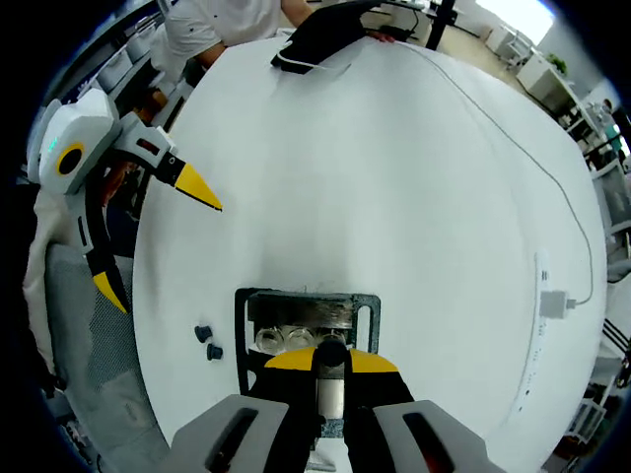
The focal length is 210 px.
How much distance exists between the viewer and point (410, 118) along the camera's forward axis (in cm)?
22.0

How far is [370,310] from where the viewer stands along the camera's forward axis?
183 mm

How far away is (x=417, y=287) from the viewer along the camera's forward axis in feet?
0.619

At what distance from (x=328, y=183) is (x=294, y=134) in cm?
8.0

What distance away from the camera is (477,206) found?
0.659 feet

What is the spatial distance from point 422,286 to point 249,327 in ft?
0.570

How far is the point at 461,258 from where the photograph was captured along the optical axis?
0.630 feet

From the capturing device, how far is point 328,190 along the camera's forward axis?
205 millimetres

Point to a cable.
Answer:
(556, 304)

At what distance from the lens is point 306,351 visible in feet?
0.331

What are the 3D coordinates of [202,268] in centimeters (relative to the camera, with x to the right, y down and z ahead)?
(-13.3, 2.1, 19.5)

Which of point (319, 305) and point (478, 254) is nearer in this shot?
point (319, 305)

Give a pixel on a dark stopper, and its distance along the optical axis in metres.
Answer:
(330, 349), 0.115 metres

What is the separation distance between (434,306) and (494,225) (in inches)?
5.26

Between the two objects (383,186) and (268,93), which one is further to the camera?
(268,93)

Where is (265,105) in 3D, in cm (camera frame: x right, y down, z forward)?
(-8.4, -19.6, 22.8)

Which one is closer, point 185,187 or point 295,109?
point 185,187

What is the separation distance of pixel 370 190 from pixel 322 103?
0.462ft

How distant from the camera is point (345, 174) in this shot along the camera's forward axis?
20.7 cm
